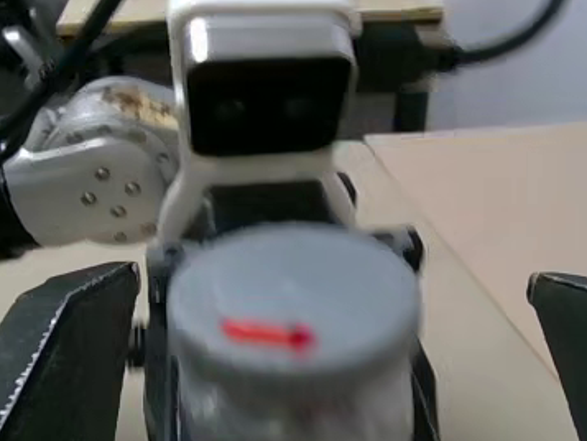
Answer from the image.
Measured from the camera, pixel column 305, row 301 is 10.4 centimeters away.
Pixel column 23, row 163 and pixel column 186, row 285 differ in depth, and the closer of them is pixel column 186, row 285.
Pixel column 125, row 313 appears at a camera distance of 9.4 centimeters.
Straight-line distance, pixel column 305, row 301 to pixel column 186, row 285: 2.1 centimeters.
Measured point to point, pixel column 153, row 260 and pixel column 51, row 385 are 9.5 centimeters apart.
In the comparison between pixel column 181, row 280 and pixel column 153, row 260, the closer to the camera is pixel column 181, row 280.
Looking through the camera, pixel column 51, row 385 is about 6.8 centimeters away.
